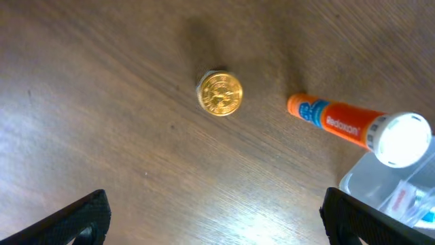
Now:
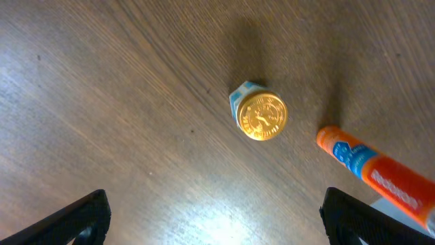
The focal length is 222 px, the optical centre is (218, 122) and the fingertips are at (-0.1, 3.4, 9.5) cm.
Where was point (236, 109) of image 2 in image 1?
[199, 94]
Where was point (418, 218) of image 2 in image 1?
[360, 142]
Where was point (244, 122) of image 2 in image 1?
[205, 103]
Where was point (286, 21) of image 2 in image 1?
[227, 11]
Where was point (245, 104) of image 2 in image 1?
[202, 87]
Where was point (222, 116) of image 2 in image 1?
[195, 107]
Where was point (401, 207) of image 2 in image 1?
[349, 138]
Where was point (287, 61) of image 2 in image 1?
[239, 45]
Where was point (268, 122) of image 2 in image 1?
[227, 98]
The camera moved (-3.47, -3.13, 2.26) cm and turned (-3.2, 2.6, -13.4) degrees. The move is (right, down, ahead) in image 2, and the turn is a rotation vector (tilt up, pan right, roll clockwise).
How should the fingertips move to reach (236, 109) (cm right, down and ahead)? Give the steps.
In image 1: (199, 94)
Lens distortion: small
Without the rotation = (199, 94) rotated by (3.2, -2.6, 13.4) degrees = (197, 76)
Parallax in x = 197 - 236 = -39 px
Pixels from centre = 197 - 218 = -21 px
Depth = (focal length * move right - pixels from centre * move ahead) / parallax = (222 * (-3.47) - (-21) * 2.26) / (-39) = (-770.34 - (-47.46)) / (-39) = -722.88 / (-39) = 18.5 cm
Right of the camera = (x - centre x) * depth / focal length = (236 - 218) * 18.5 / 222 = 1.5 cm
Down from the camera = (y - centre y) * depth / focal length = (109 - 122) * 18.5 / 222 = -1.1 cm
From the fingertips = (right, down, depth) - fingertips = (1.5, -1.1, 18.5) - (-0.1, 3.4, 9.5) = (1.6, -4.5, 9.0) cm
Between the fingers? no
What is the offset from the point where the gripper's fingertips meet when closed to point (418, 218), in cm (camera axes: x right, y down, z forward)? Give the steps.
In image 1: (360, 142)
Lens distortion: small
Without the rotation = (360, 142) rotated by (3.2, -2.6, 13.4) degrees = (339, 159)
Parallax in x = 339 - 418 = -79 px
Pixels from centre = 339 - 218 = 121 px
Depth = (focal length * move right - pixels from centre * move ahead) / parallax = (222 * (-3.47) - 121 * 2.26) / (-79) = (-770.34 - 273.46) / (-79) = -1043.8 / (-79) = 13.2 cm
Right of the camera ~ 12.1 cm
Down from the camera ~ 5.7 cm
From the fingertips = (right, down, depth) - fingertips = (12.1, 5.7, 13.2) - (-0.1, 3.4, 9.5) = (12.2, 2.3, 3.7) cm
Between the fingers? no
